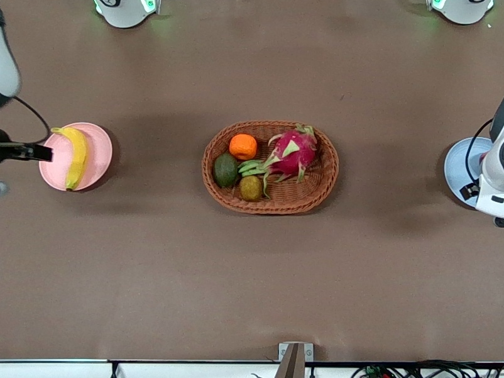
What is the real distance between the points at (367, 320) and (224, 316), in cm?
34.3
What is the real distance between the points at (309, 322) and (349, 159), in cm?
42.7
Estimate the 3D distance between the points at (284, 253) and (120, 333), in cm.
43.0
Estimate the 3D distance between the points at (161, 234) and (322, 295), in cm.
43.8
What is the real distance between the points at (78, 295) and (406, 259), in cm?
81.3
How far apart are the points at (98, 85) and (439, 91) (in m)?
0.998
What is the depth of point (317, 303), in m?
1.000
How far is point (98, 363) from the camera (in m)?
0.967
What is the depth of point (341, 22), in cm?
128.4
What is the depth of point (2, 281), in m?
1.029
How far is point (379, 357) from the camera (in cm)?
95.7
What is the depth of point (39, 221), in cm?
108.2
